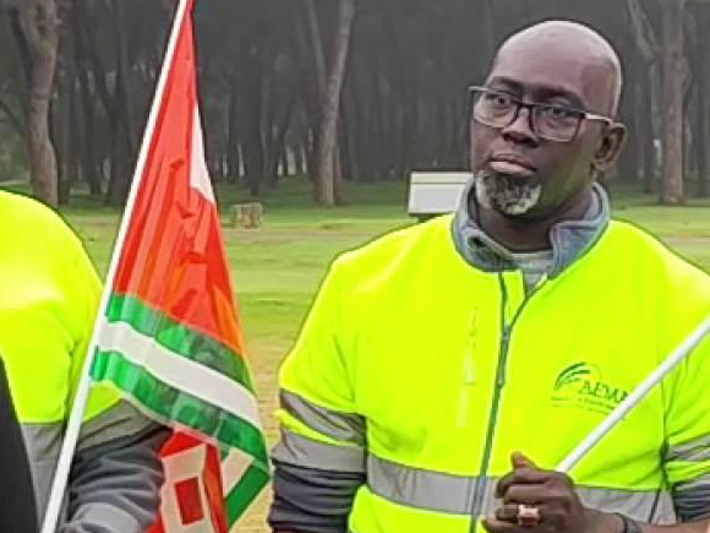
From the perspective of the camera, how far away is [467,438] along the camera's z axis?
3.21 metres

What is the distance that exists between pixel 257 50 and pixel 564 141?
47957 mm

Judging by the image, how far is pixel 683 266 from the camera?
3396mm

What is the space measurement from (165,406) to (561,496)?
966mm

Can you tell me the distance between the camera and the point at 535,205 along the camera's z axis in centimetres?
332

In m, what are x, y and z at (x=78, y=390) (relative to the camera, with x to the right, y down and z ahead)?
(-0.51, 0.23, 3.44)

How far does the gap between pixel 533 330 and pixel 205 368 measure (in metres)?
0.90

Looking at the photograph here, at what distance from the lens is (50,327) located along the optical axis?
3442 millimetres

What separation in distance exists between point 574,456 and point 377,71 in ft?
176

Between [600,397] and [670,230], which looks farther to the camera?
[670,230]

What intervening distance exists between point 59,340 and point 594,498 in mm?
1009

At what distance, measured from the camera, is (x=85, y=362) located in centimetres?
348

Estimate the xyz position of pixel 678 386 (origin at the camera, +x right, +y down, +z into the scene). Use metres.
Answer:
(0.54, 0.20, 3.22)

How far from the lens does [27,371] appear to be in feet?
11.2

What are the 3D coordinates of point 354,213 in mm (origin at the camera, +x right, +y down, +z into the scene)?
(-15, -1122, 40195)

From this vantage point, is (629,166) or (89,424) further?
(629,166)

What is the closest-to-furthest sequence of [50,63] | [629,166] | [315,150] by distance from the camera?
[50,63], [315,150], [629,166]

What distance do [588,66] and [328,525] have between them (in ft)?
3.09

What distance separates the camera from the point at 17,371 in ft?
11.1

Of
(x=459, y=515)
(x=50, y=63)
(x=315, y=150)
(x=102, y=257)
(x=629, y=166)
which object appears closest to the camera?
(x=459, y=515)

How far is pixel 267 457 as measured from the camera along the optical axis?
4.01 m

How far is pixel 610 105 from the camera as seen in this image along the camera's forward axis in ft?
11.4
